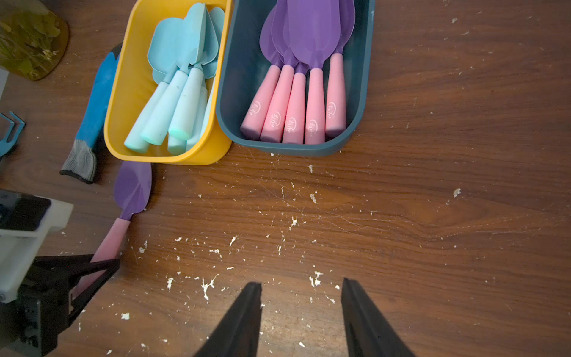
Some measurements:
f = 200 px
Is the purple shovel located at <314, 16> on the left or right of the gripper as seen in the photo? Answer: right
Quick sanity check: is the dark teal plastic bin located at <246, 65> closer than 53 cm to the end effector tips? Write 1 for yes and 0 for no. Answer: 1
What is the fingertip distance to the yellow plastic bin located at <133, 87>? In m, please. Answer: 0.359 m
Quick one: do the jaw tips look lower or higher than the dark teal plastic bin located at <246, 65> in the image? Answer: lower
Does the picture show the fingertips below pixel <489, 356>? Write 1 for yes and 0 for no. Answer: 0
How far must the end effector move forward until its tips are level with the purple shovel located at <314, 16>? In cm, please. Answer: 25.9 cm
